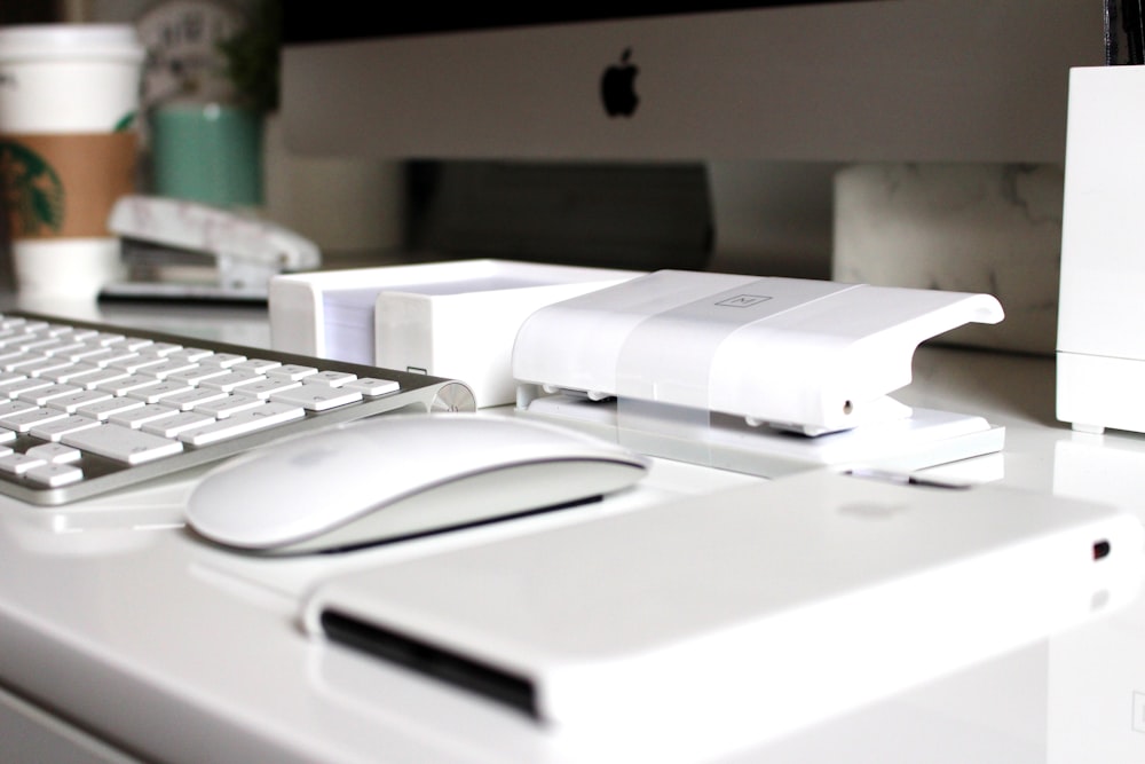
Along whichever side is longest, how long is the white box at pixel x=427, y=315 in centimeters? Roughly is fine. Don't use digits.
Eleven centimetres
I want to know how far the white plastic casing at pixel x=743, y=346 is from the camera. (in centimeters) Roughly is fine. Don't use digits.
Forty-eight centimetres
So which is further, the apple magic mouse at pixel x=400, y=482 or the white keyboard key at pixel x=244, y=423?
The white keyboard key
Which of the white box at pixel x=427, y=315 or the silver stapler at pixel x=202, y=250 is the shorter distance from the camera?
The white box
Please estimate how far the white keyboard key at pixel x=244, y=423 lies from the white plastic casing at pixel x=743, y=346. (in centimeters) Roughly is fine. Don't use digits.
Twelve centimetres
